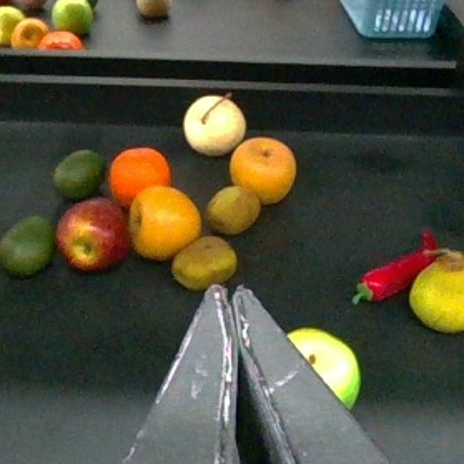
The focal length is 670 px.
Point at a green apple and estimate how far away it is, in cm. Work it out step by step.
Location: (330, 356)
Endpoints: (306, 328), (358, 390)
Size in the image = sqrt((358 - 306)^2 + (390 - 328)^2) = 81 px
Actual size ≈ 6.6 cm
Depth = focal length * actual size / size in the image = 670 * 6.6 / 81 = 54.6 cm
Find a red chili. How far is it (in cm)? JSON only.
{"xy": [389, 280], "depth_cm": 70.7}
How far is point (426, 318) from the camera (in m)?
0.667
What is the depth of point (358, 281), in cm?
73.8
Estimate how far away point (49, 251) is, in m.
0.741
